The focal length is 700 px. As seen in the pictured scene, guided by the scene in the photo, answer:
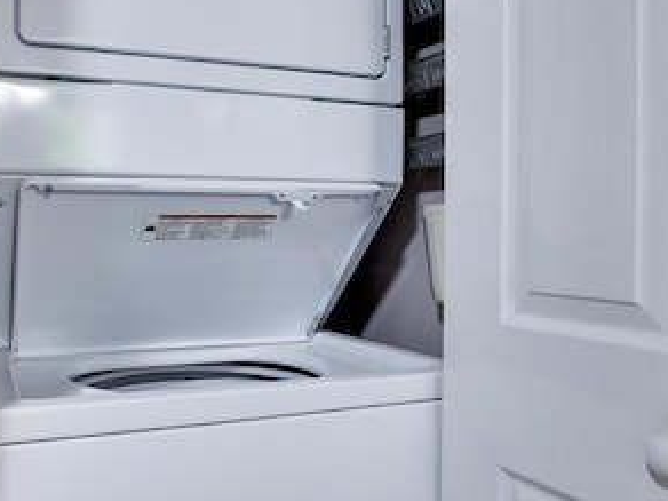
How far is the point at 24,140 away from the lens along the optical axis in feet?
3.98

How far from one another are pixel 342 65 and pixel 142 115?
481 millimetres

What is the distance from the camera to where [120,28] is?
1298mm

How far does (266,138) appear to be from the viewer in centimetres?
147

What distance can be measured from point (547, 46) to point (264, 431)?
782 millimetres

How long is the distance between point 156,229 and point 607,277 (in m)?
0.88

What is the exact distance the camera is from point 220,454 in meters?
1.17

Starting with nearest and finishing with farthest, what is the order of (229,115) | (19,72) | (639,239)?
(639,239) < (19,72) < (229,115)

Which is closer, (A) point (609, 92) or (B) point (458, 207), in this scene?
(A) point (609, 92)

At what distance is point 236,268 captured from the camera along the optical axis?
163 centimetres

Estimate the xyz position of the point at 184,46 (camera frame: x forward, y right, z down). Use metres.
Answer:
(1.37, -0.31, -0.41)

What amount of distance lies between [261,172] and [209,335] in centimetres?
46

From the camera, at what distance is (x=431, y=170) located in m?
1.78

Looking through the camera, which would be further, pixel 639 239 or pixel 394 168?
pixel 394 168

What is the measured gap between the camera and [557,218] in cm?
113

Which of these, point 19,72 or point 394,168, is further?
point 394,168

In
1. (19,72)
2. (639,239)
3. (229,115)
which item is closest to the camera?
(639,239)

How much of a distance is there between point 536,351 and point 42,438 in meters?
0.78

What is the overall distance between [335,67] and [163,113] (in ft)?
1.38

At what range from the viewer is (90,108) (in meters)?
1.27

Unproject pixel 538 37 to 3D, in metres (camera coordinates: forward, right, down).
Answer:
(1.15, 0.32, -0.34)

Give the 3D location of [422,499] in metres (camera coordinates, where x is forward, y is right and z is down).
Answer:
(1.39, 0.16, 0.48)

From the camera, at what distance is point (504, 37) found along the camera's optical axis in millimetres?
1209
